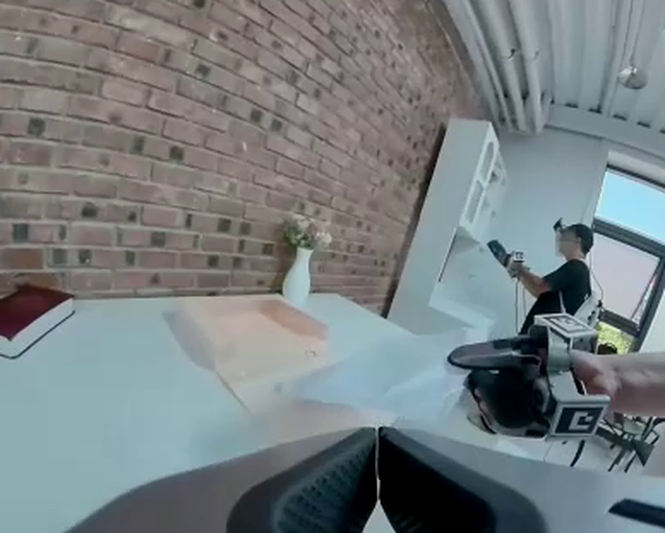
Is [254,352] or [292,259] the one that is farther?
[292,259]

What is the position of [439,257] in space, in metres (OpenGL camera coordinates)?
(0.664, 0.066, -1.531)

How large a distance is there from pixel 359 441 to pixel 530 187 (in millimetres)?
3108

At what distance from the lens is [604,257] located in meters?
2.16

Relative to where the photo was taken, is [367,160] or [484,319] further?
[484,319]

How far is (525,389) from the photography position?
0.23 metres

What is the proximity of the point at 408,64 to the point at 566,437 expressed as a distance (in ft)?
5.48

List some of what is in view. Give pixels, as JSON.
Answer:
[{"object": "red-brown brick wall", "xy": [139, 91]}]

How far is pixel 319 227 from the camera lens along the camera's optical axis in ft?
3.27

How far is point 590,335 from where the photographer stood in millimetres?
218

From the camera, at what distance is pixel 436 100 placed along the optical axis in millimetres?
1484

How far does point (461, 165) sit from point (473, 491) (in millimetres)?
1768

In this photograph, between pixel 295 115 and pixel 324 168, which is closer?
pixel 295 115

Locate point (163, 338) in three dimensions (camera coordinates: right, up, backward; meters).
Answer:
(-0.397, -0.153, -0.553)

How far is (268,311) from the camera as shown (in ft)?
2.74

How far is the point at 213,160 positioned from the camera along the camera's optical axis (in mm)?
777

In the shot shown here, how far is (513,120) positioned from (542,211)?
3.344 feet

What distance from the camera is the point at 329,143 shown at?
1.06 meters
